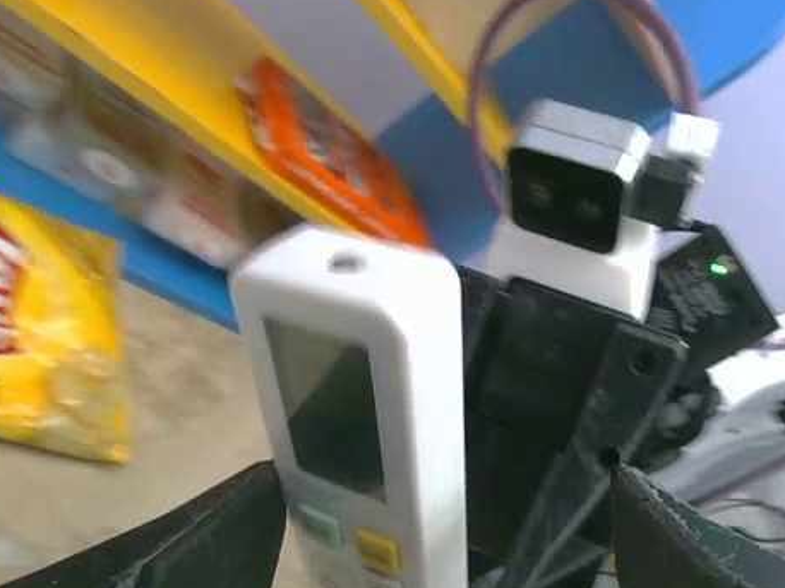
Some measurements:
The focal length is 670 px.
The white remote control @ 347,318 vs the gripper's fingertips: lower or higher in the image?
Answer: Higher.
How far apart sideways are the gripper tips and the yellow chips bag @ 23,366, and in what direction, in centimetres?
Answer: Left: 24.0 cm.
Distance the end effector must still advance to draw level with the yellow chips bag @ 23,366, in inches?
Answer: 6.3 in.
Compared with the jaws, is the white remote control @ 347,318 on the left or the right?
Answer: Left.
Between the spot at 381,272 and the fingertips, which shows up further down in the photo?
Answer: The fingertips.
